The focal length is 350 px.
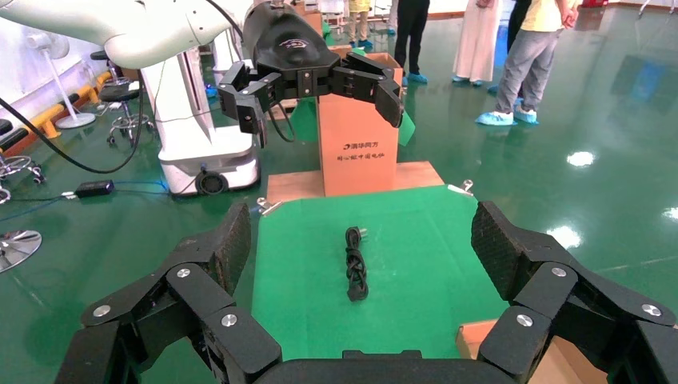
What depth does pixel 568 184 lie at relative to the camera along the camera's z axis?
222.0 centimetres

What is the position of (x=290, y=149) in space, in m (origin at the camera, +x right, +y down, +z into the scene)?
(-0.397, -0.366, 2.734)

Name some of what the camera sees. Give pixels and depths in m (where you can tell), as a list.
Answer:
- coiled power cord [356, 267]
- tall cardboard carton [358, 136]: 1.785 m

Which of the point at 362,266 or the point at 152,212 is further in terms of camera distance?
the point at 152,212

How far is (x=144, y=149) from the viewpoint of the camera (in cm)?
295.1

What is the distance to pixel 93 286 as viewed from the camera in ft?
5.634

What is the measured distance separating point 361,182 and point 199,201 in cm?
109.8

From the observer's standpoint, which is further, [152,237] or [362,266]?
[152,237]

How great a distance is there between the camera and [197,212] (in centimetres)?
218.4

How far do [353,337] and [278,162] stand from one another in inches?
80.84

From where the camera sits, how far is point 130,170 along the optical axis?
2666 millimetres

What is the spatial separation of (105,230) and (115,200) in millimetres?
333

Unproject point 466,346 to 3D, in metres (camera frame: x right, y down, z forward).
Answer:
(0.204, 0.246, 0.566)

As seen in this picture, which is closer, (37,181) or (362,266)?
(362,266)

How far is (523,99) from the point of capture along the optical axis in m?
2.920

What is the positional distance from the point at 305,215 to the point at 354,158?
0.965 meters

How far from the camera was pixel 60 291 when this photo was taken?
170.1 cm

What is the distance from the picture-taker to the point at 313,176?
236.0 cm
